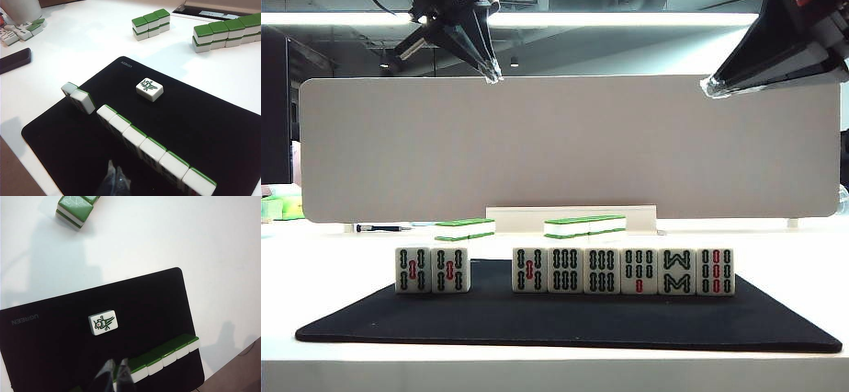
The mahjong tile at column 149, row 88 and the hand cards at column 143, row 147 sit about 13.4 centimetres from each other.
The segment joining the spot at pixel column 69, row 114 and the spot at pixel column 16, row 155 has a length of 11.4 centimetres.
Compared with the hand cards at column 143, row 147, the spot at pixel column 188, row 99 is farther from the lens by 9.7 centimetres.
